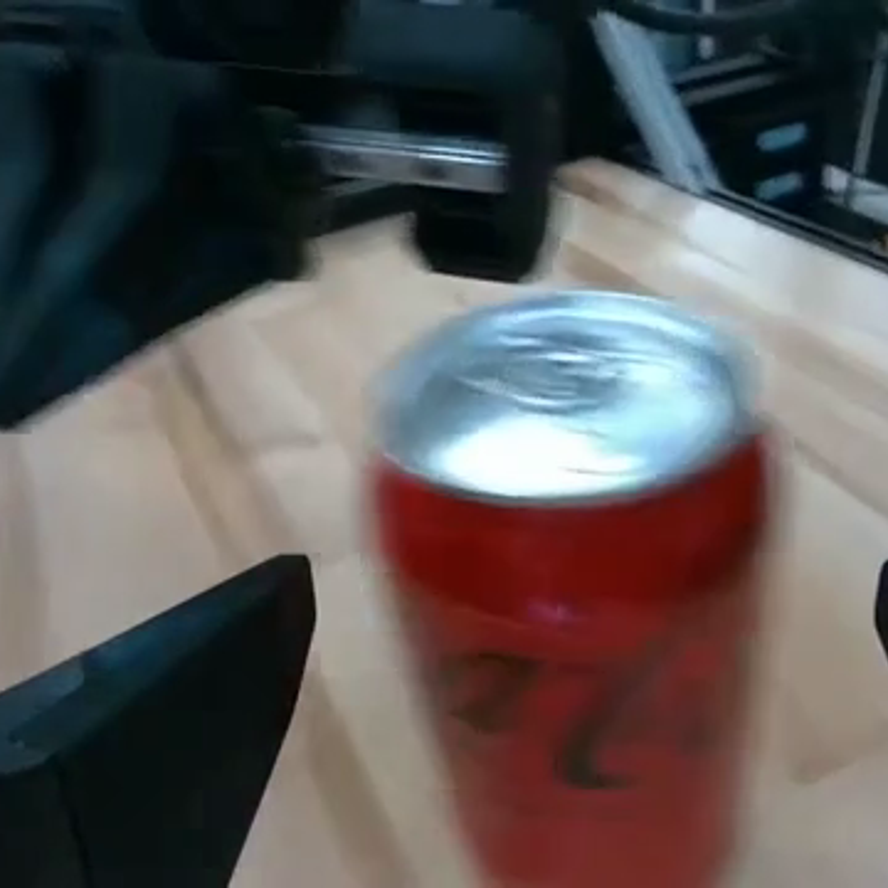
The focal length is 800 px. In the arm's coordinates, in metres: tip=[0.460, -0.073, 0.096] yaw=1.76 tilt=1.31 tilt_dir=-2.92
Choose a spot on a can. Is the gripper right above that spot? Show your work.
Can: pixel (571, 484)
Going straight down, the gripper lands at: (598, 591)
Error right in the picture: about -0.002 m
Error up in the picture: about 0.005 m
Picture right, in the arm's axes = (cos(yaw), sin(yaw)) = (cos(1.76), sin(1.76)) = (-0.188, 0.982)
Picture up, in the arm's axes = (-sin(yaw), cos(yaw)) = (-0.982, -0.188)
Move = error right * picture right + error up * picture up = -0.002 * (-0.188, 0.982) + 0.005 * (-0.982, -0.188) = (-0.005, -0.003) m
New position = tip + move = (0.460, -0.073) + (-0.005, -0.003) = (0.455, -0.076) m
Length of the move = sqrt((-0.005)^2 + (-0.003)^2) = 0.006 m
Lined up (within 0.02 m)? 0.006 < 0.02, so yes
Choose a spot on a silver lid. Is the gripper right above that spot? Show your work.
Silver lid: pixel (571, 398)
Going straight down, the gripper lands at: (598, 591)
Error right in the picture: about -0.001 m
Error up in the picture: about 0.026 m
Picture right, in the arm's axes = (cos(yaw), sin(yaw)) = (cos(1.76), sin(1.76)) = (-0.188, 0.982)
Picture up, in the arm's axes = (-sin(yaw), cos(yaw)) = (-0.982, -0.188)
Move = error right * picture right + error up * picture up = -0.001 * (-0.188, 0.982) + 0.026 * (-0.982, -0.188) = (-0.025, -0.006) m
New position = tip + move = (0.460, -0.073) + (-0.025, -0.006) = (0.435, -0.079) m
Length of the move = sqrt((-0.025)^2 + (-0.006)^2) = 0.026 m
Lined up (within 0.02 m)? 0.026 >= 0.02, so no
